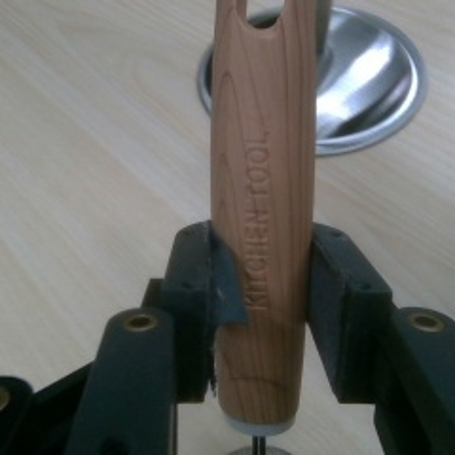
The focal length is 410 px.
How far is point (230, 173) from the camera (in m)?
0.087
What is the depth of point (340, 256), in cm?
8.5
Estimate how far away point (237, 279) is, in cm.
9.0
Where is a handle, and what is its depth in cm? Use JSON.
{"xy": [262, 61], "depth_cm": 8.0}
